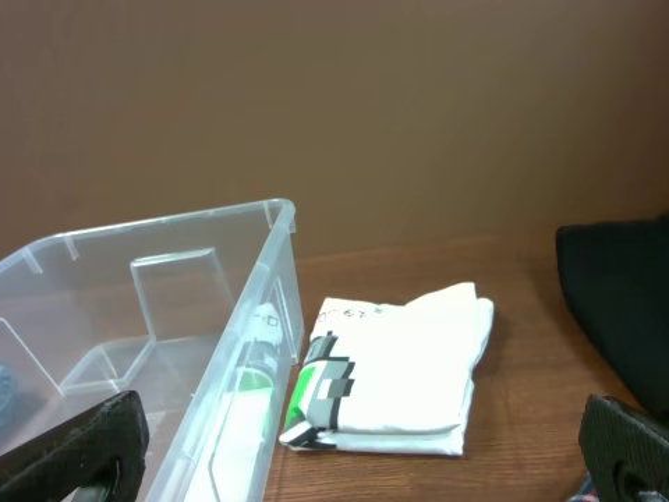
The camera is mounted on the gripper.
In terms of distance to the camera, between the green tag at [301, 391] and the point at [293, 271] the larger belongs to the point at [293, 271].
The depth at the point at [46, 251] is 47 centimetres.
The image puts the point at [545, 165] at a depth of 55 centimetres.
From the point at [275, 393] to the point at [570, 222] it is 45 centimetres.
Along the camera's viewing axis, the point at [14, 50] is 56 centimetres out.
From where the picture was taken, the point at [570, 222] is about 58 centimetres away.
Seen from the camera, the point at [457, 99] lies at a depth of 52 centimetres.
